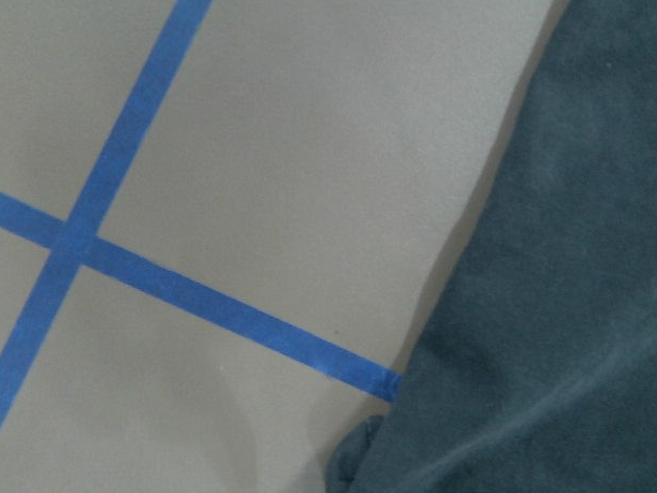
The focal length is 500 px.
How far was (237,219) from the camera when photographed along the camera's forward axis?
164 millimetres

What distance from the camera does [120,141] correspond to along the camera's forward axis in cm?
16.2

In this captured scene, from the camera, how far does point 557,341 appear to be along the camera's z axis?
16.1 centimetres

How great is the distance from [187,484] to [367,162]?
4.77 inches

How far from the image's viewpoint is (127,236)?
16.2 centimetres

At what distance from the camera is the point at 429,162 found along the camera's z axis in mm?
169

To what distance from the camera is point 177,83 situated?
16.3 centimetres

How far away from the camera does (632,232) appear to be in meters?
0.167

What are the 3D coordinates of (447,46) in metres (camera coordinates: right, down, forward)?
(0.040, -0.068, 0.170)

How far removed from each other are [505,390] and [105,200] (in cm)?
14.2

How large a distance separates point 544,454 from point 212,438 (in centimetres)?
11.0

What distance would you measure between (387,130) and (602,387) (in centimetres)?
11.3

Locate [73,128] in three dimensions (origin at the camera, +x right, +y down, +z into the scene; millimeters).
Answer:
(-82, -38, 161)

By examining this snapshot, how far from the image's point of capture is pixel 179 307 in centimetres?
16.3

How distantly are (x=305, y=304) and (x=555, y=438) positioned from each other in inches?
3.73

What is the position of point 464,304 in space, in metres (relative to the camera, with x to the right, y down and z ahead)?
(0.045, 0.019, 0.166)

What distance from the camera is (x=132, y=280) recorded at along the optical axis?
162 millimetres

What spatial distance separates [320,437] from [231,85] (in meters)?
0.120
